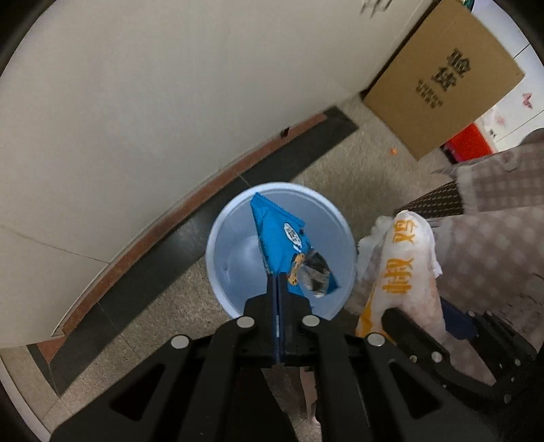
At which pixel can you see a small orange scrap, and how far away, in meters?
[393, 151], 0.823 meters

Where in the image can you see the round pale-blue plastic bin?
[231, 258]

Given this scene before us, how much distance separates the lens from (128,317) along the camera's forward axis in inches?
17.71

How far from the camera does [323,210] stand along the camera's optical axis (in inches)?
14.27

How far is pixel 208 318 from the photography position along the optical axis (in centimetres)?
50.5

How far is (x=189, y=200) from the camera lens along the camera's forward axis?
1.800 ft

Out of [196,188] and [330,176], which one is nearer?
[196,188]

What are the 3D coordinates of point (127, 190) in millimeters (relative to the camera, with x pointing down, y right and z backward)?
(-65, -258, -300)

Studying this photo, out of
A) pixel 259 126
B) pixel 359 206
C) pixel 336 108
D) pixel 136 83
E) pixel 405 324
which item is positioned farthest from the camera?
pixel 336 108

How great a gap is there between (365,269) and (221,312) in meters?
0.39

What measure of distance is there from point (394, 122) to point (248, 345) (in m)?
1.13

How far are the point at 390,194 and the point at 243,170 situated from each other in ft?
1.90

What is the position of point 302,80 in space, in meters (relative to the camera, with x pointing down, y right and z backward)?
(-0.362, 0.072, -0.420)

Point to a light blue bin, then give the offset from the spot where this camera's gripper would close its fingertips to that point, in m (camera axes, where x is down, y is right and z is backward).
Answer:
(217, 245), offset (-0.007, -0.087, -0.189)

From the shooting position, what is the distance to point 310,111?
25.53 inches

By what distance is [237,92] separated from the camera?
1.034 feet

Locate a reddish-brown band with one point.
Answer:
(163,224)

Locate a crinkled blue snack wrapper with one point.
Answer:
[282, 238]

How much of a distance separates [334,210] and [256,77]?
0.28 meters

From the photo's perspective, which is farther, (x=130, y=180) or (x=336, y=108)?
(x=336, y=108)

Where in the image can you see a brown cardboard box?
(442, 81)

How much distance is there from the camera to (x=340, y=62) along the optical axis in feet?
1.43

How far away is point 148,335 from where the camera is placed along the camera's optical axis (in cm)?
45.1
